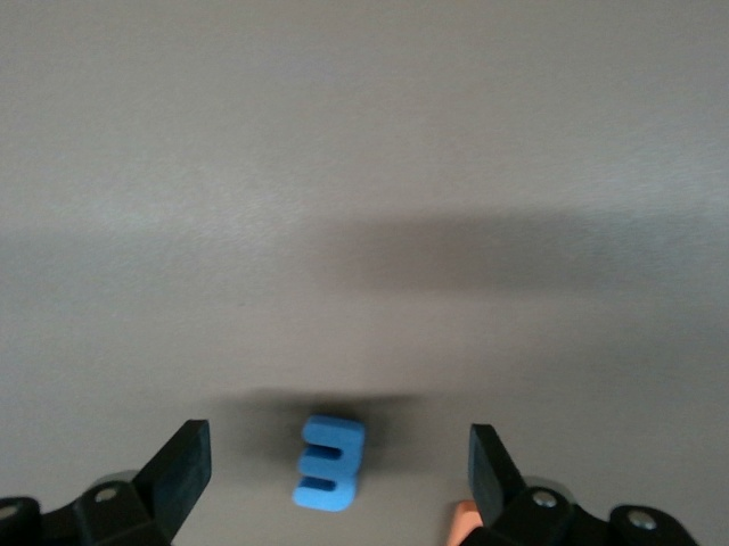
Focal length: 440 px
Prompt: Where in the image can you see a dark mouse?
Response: No dark mouse in view, so I can't say.

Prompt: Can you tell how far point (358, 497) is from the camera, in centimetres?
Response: I'd say 18.6cm.

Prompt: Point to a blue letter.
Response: (330, 462)

